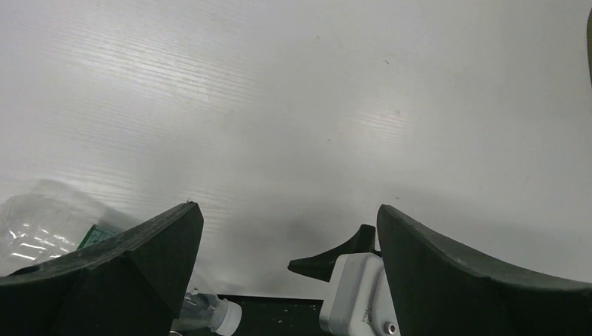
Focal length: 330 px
Operator: Which is closest to the camera between pixel 447,225 and pixel 89,48?
Robot: Pixel 89,48.
Operator: Quick check: how far is pixel 447,225 from pixel 89,48?
Robot: 46.9 cm.
Operator: What is the distance between pixel 387,18 and pixel 202,24, measured point to point?
Robot: 21.0 cm.
Operator: How far into the scene is pixel 160,198, counting from the camera?
Robot: 32.6 cm.
